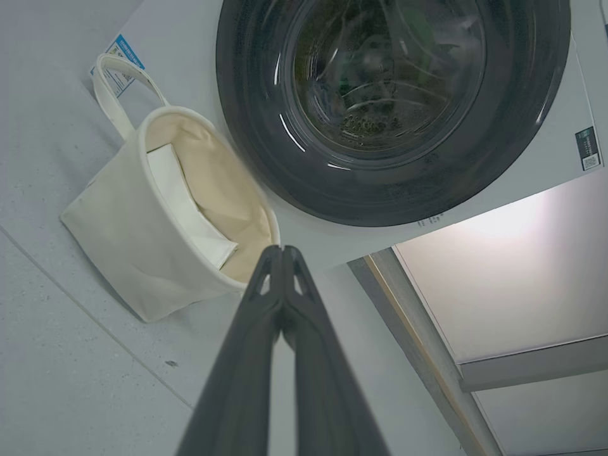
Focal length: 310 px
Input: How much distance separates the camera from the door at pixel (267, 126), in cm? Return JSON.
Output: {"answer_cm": 52.1}
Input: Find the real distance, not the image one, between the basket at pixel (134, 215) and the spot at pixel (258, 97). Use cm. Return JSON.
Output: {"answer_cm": 26.7}
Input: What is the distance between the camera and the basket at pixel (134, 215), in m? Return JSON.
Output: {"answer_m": 0.390}
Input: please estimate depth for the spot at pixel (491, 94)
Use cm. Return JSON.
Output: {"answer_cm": 44.2}
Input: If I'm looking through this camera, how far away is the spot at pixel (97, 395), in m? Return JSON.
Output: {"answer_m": 0.424}
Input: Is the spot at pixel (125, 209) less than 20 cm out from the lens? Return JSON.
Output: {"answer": false}
